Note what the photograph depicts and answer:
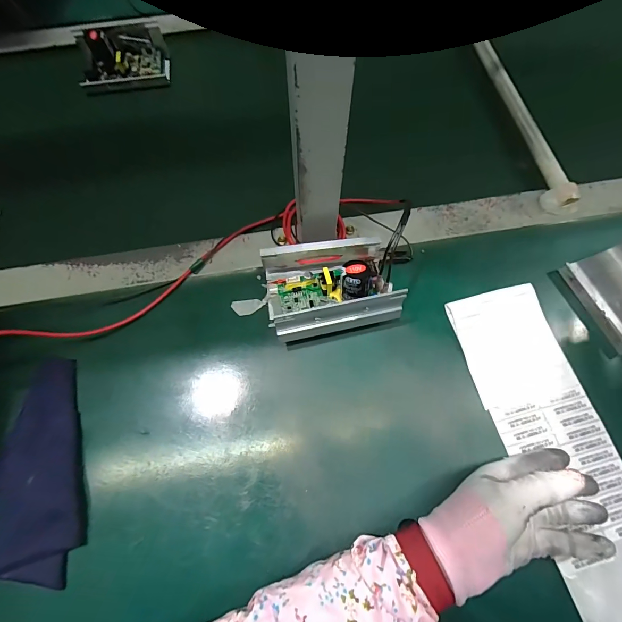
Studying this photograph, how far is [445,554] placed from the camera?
249 millimetres

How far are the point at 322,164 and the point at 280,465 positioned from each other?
0.280 meters

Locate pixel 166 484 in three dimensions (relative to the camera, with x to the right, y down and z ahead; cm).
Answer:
(-13.8, 16.6, 32.7)

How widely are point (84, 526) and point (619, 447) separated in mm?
516

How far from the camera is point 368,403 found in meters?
0.357

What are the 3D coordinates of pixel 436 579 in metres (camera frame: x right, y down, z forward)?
(0.091, 0.194, 0.247)

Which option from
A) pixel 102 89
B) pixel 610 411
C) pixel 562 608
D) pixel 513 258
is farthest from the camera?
pixel 102 89

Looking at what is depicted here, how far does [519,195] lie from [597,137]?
108.6 cm

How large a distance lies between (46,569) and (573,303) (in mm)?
587

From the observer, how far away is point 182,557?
315 millimetres

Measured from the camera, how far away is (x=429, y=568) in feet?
0.816

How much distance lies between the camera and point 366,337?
1.240ft

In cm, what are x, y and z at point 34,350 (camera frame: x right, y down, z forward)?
(-30.9, 4.4, 38.2)

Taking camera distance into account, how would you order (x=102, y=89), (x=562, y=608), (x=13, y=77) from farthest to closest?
(x=13, y=77), (x=102, y=89), (x=562, y=608)

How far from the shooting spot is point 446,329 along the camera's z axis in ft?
1.237

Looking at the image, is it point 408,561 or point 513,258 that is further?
point 513,258

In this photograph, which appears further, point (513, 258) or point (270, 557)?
point (513, 258)

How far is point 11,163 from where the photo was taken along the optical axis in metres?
0.534

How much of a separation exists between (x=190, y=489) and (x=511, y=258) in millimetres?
435

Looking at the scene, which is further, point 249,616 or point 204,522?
point 204,522

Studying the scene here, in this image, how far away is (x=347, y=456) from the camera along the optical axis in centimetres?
34.1

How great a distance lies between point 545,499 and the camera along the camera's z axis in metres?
0.255

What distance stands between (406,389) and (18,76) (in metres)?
0.934
